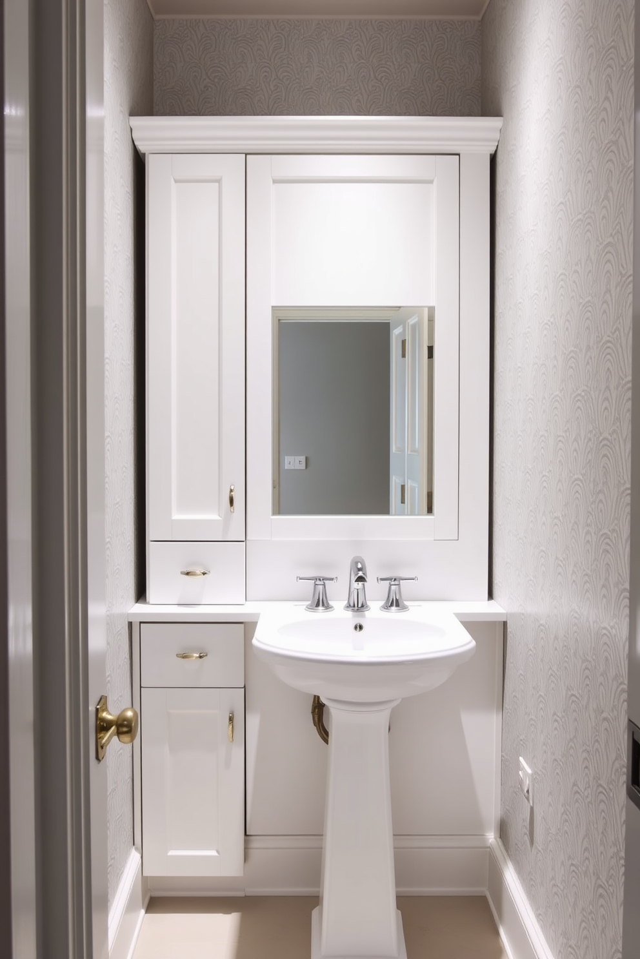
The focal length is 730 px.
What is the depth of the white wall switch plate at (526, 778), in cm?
172.9
